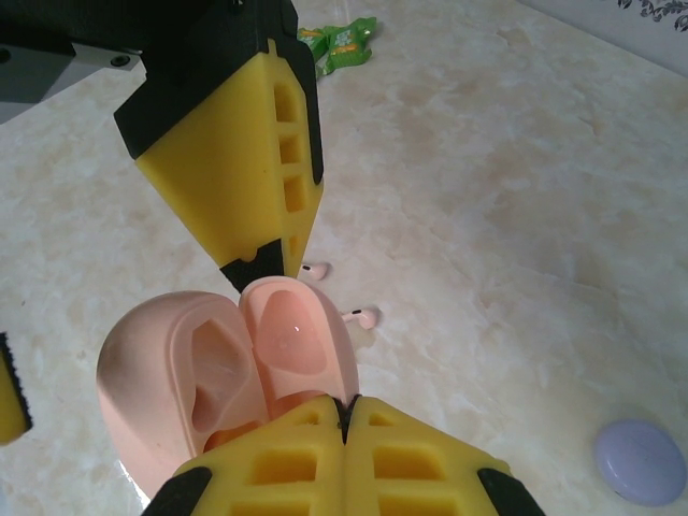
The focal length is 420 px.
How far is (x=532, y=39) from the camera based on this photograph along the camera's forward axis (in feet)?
1.570

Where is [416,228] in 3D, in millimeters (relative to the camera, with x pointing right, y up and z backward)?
(65, 31, -379)

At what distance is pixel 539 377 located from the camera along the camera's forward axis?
305mm

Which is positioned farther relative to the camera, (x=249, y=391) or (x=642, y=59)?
(x=642, y=59)

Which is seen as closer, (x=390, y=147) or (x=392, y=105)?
(x=390, y=147)

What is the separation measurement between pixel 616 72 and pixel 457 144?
0.627ft

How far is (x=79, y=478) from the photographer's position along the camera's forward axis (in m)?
0.311

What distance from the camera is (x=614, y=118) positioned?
0.409 metres

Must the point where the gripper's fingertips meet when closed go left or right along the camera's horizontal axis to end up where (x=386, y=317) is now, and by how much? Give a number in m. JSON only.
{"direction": "right", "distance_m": 0.033}

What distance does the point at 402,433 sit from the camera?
2.88 inches

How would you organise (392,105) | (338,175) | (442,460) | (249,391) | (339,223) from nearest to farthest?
(442,460), (249,391), (339,223), (338,175), (392,105)

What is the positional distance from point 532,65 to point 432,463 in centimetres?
50.1

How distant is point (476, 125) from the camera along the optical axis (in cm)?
42.8

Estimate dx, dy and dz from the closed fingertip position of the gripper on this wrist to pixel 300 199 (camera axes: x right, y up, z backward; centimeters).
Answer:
(-1.3, 5.4, -2.9)

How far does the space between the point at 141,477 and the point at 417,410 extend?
0.252 metres

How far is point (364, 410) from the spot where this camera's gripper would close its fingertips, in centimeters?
1.3

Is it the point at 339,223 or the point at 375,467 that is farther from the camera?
the point at 339,223

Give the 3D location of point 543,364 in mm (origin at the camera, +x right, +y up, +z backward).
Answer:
(146, -75, -308)

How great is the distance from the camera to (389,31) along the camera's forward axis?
0.520 meters

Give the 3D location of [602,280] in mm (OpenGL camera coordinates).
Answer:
(205, -14, -333)

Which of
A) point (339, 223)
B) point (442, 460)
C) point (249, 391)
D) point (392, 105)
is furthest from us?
point (392, 105)

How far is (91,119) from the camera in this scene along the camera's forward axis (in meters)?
0.516

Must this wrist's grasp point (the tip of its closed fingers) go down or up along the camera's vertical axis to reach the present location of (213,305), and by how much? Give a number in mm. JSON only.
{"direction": "up", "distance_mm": 27}

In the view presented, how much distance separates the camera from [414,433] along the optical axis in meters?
0.073

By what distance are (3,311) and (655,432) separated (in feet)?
1.756

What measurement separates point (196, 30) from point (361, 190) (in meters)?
0.303

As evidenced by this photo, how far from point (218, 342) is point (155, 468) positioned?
2.5 centimetres
